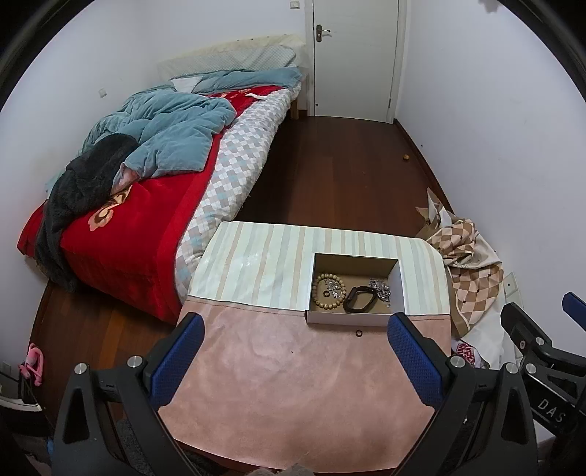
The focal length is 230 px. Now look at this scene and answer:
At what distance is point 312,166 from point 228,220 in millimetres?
1052

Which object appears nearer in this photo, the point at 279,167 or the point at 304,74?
the point at 279,167

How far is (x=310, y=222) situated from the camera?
46.87 inches

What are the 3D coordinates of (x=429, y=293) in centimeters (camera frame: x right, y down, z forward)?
(30.7, 10.3, 44.1)

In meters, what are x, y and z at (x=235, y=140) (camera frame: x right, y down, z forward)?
(-0.239, -0.437, 0.813)

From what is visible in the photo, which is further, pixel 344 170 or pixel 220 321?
pixel 344 170

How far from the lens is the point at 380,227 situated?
3.808 feet

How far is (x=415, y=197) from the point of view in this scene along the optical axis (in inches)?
51.37

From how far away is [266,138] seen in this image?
91.7 centimetres

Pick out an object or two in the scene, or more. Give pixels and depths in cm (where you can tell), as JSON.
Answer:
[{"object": "pink cloth", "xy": [293, 385], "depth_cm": 35.2}, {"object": "black band", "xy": [360, 299]}, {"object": "wooden bead bracelet", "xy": [329, 292]}, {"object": "cardboard box", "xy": [351, 319], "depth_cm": 38.4}]

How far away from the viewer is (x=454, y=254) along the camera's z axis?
726mm

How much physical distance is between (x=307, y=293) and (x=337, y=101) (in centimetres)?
224.7

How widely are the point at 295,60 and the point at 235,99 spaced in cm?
87.8

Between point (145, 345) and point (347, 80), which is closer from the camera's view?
point (145, 345)

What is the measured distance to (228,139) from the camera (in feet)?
2.65

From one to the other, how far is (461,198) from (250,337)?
1.29 m

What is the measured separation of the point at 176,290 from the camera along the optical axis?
498 mm

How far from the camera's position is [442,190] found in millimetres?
1238
